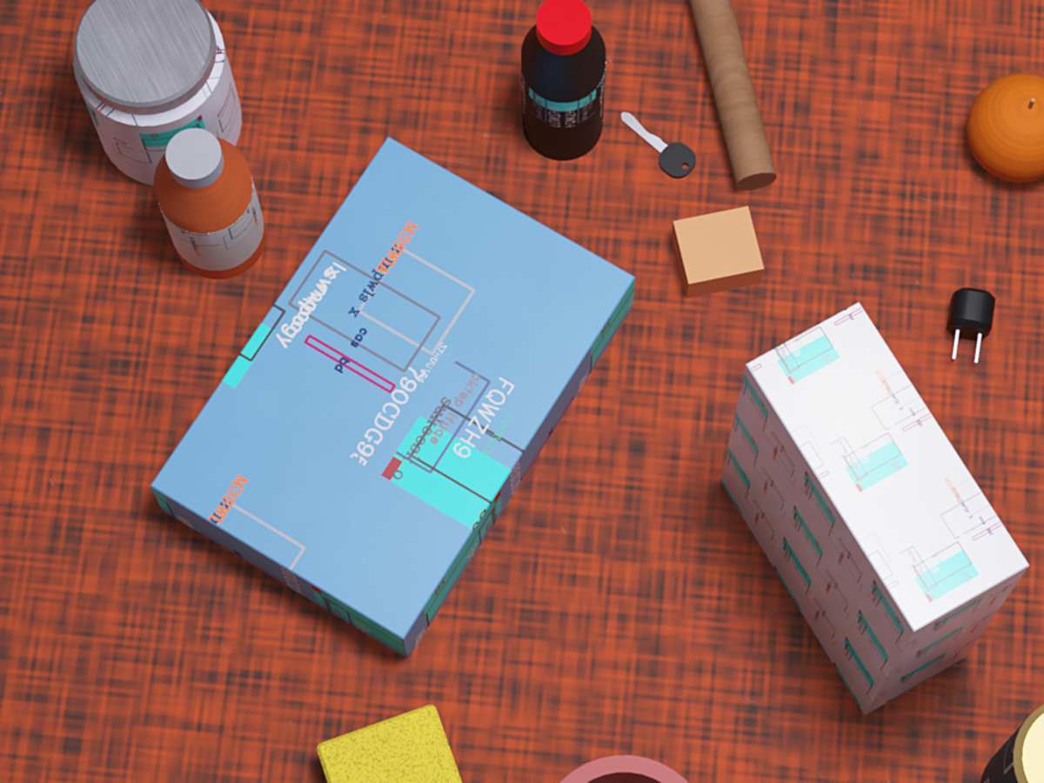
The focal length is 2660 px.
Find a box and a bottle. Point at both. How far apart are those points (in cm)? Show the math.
Box: at (866, 509), depth ≈ 128.4 cm
Bottle: at (563, 81), depth ≈ 146.8 cm
Offset in the image plane ≈ 27.0 cm
Depth offset = 146.8 − 128.4 = 18.4 cm
Distance = √(offset in the image plane² + depth offset²) = √(27.0² + 18.4²) = 32.7 cm
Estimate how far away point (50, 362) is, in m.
1.532
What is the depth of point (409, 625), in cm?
143.0
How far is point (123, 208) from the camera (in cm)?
156.1
